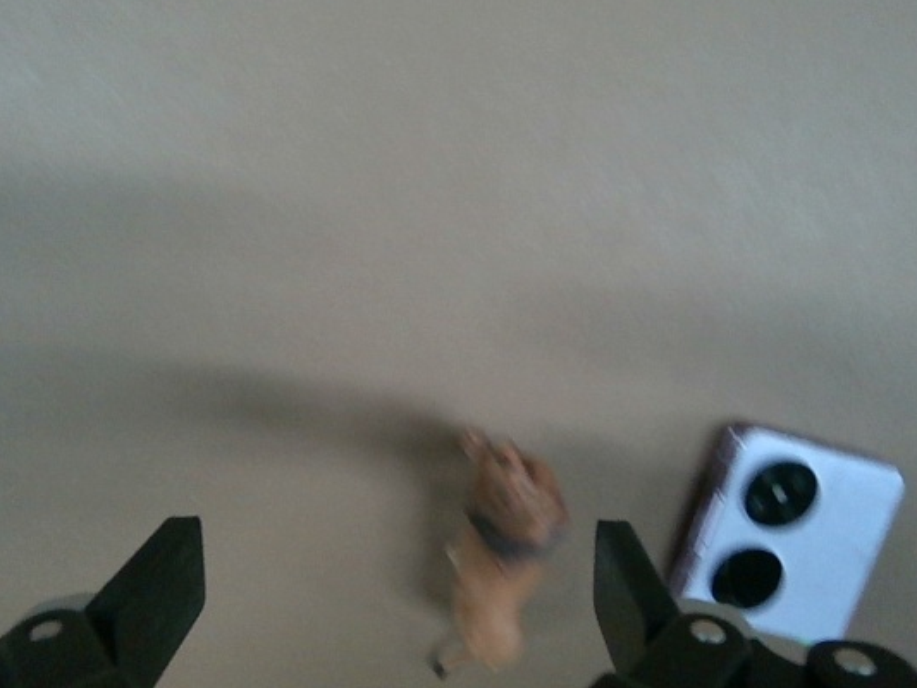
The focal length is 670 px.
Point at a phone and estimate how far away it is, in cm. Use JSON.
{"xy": [790, 535], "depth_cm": 27.5}
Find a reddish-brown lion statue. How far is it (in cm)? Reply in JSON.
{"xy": [503, 554], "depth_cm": 23.4}
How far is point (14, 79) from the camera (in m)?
0.25
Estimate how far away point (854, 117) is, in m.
0.26
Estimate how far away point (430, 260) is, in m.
0.27
